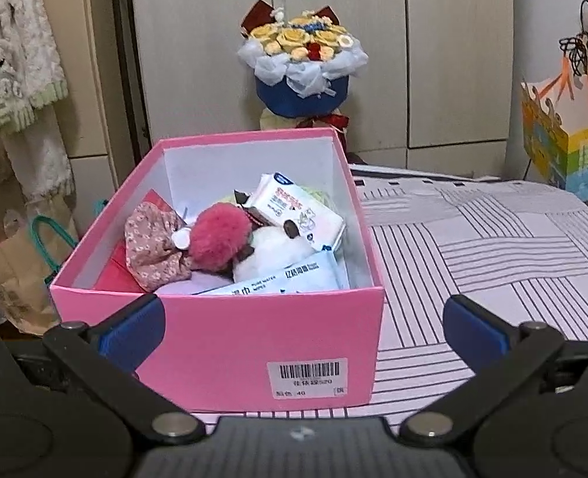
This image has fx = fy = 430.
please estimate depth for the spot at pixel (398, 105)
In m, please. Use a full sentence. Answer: The camera sees the spot at pixel (398, 105) at a depth of 1.135 metres.
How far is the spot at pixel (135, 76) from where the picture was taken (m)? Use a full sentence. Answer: The camera is separated from the spot at pixel (135, 76) by 1.152 metres.
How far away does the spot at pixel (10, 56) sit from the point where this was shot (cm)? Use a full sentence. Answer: The z-distance from the camera to the spot at pixel (10, 56) is 86.4 centimetres.
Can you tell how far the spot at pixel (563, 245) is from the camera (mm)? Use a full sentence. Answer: The distance between the lens and the spot at pixel (563, 245) is 450 millimetres.
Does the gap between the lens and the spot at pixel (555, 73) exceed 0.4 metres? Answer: yes
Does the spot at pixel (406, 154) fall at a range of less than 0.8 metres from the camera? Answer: no
